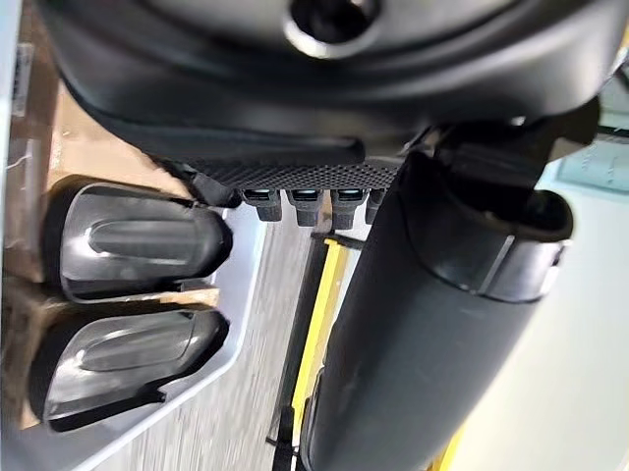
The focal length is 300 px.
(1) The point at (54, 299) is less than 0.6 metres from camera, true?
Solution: Yes
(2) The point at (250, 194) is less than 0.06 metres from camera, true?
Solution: No
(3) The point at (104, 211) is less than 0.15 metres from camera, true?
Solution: No
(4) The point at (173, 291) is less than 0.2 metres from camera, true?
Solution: No
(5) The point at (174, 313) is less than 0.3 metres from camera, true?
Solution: No
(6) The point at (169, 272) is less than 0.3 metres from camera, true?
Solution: No
